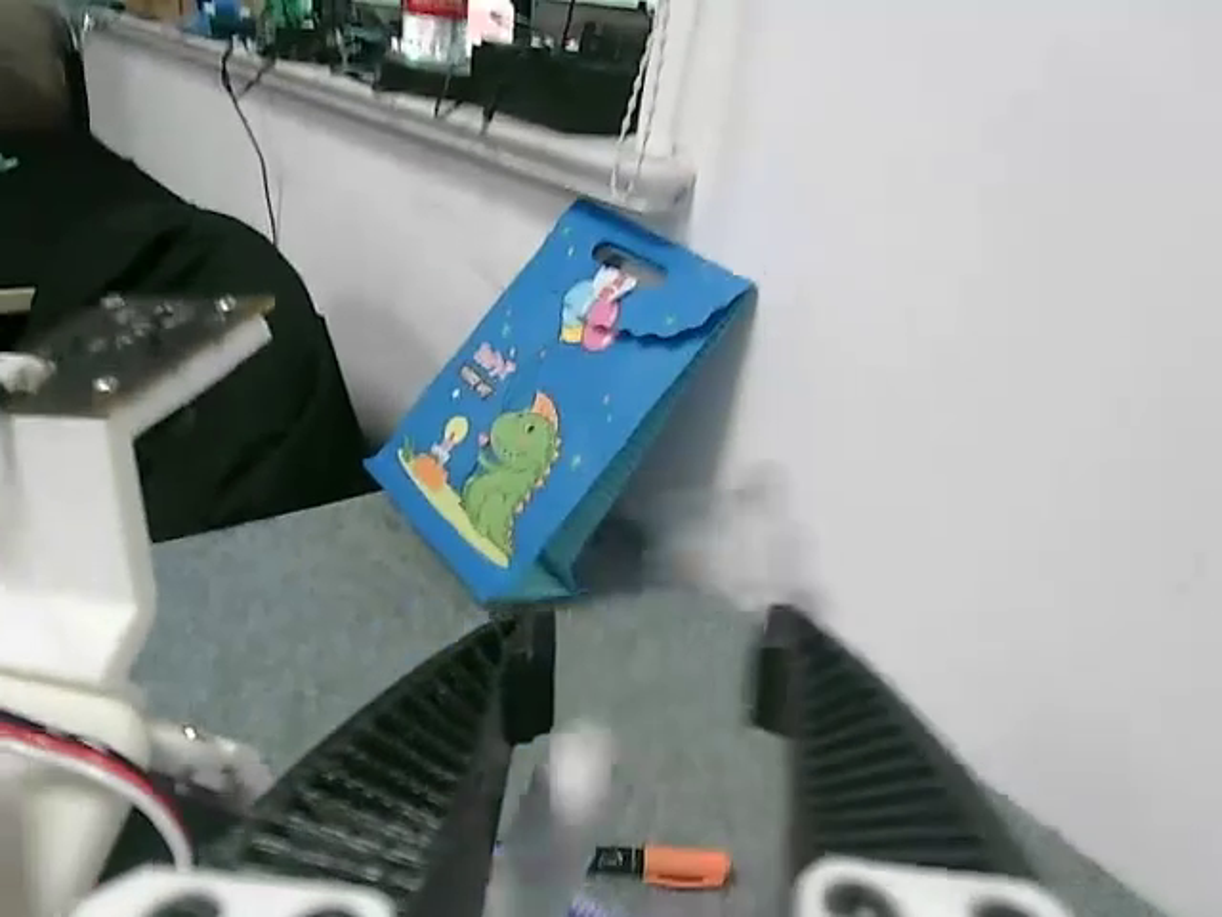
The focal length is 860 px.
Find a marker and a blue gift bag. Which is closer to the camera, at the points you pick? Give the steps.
Marker: at (650, 866), depth ≈ 40.3 cm
Blue gift bag: at (554, 411), depth ≈ 59.9 cm
Comparison: 40.3 < 59.9
Answer: marker
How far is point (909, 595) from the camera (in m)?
0.51
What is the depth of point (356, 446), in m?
0.85
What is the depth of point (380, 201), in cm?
96.2
